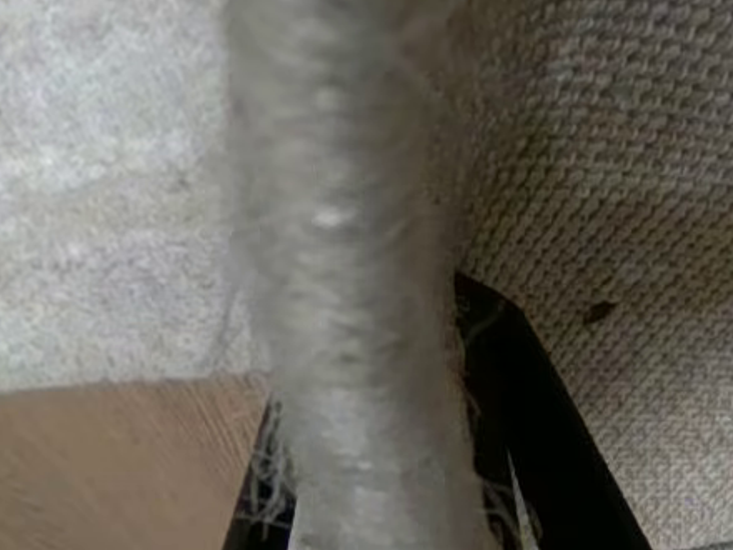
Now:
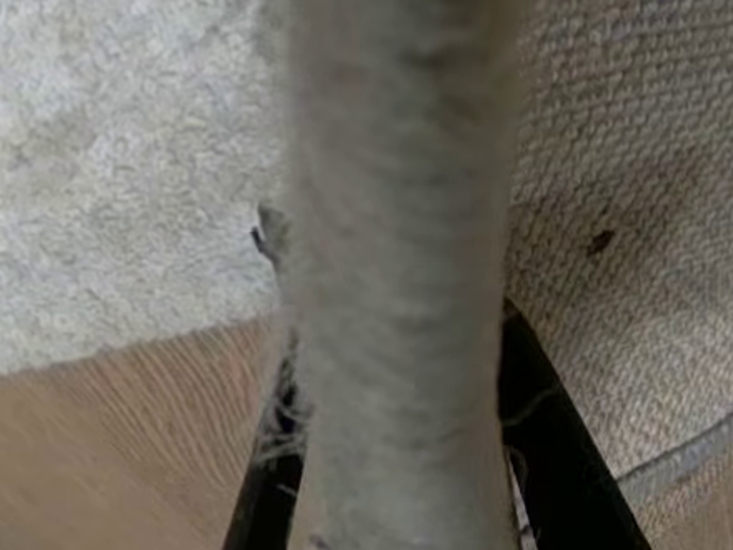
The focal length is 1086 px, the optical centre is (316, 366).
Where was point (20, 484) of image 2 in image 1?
[103, 487]
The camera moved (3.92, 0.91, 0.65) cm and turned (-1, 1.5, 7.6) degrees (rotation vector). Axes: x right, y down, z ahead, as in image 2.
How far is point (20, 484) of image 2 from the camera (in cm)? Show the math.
Match in image 1: (103, 487)
Lens distortion: small
Without the rotation = (103, 487) rotated by (1, -1.5, -7.6) degrees = (91, 498)
Parallax in x = 91 − 20 = 71 px
Pixels from centre = 91 − 316 = -225 px
Depth = (focal length × move right − pixels from centre × move ahead) ÷ parallax = (1086 × 3.92 − (-225) × 0.65) ÷ 71 = (4257.12 − (-146.25)) ÷ 71 = 4403.37 ÷ 71 = 62.0 cm
